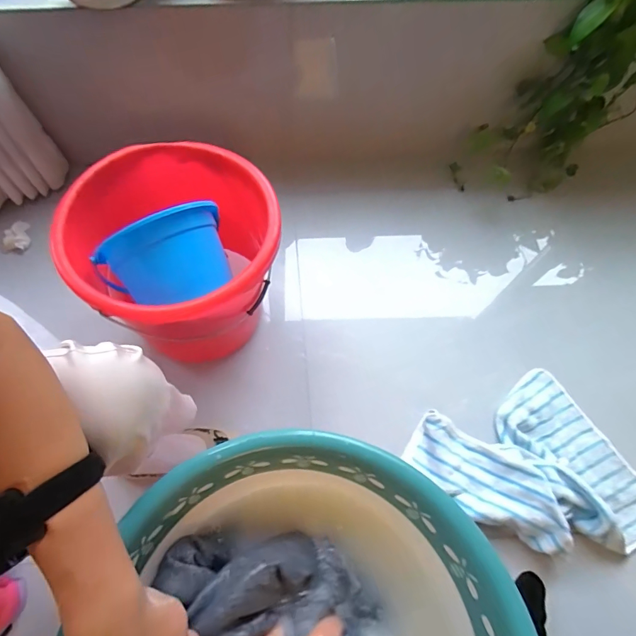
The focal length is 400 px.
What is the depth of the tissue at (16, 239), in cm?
96.4
